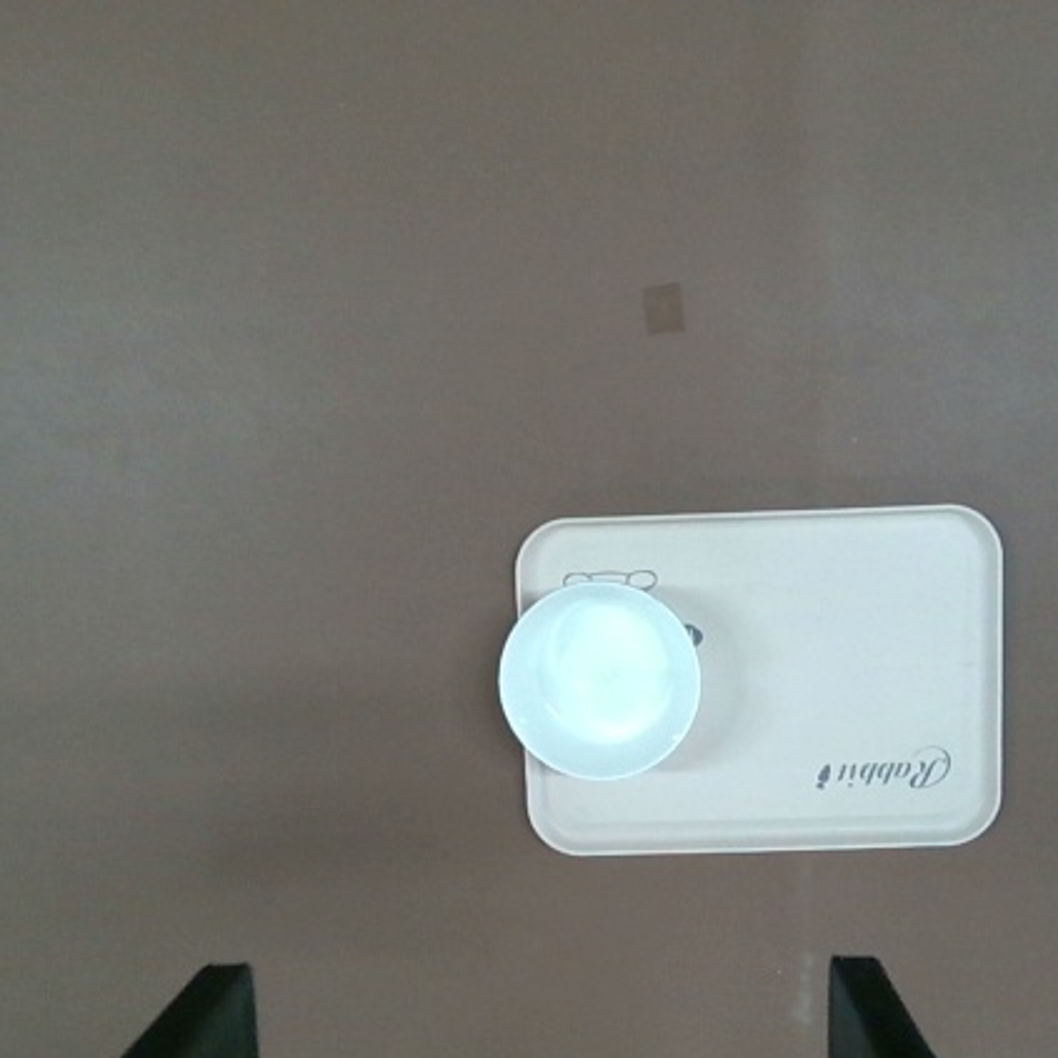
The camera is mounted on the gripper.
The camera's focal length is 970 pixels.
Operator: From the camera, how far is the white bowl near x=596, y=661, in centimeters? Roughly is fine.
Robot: 61cm.
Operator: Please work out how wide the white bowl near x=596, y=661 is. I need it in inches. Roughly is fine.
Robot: 5in.
